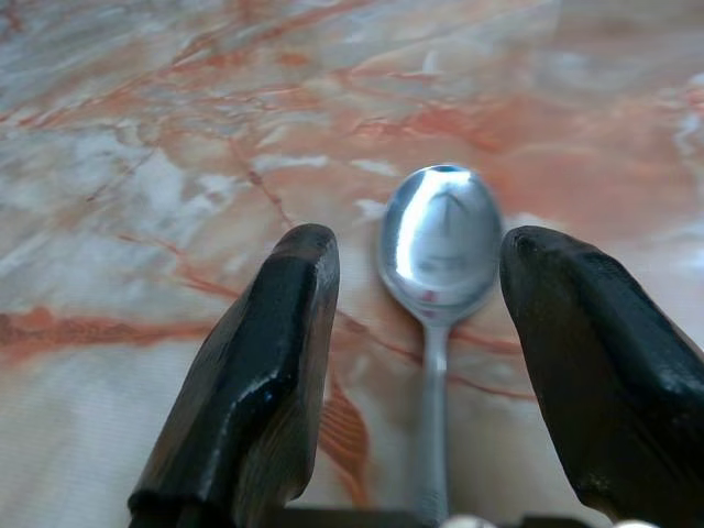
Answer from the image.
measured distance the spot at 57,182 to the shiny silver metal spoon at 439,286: 208 millimeters
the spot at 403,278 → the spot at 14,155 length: 253 millimeters
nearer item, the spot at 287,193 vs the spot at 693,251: The spot at 693,251
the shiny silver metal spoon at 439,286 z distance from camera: 130 millimeters
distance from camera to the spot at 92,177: 225 millimeters
